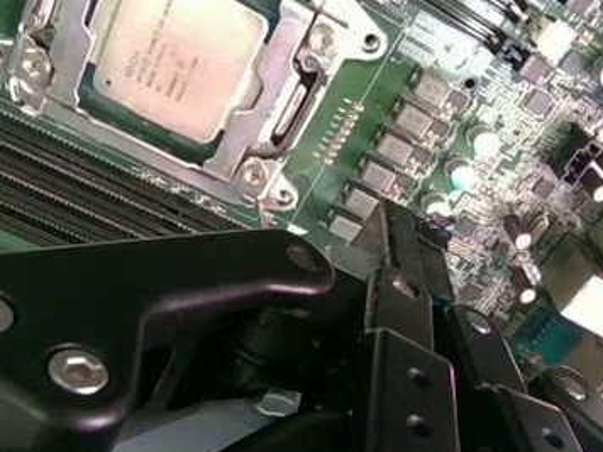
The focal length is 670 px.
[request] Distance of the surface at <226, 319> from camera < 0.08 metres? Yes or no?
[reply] no
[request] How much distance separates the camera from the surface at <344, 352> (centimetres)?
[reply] 11.1
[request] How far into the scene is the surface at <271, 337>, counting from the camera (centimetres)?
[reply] 10.6
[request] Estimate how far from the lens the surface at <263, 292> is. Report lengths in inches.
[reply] 4.0
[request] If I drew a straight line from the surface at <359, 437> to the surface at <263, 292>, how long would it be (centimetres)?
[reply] 3.0
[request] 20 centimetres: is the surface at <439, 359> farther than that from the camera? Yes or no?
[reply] no
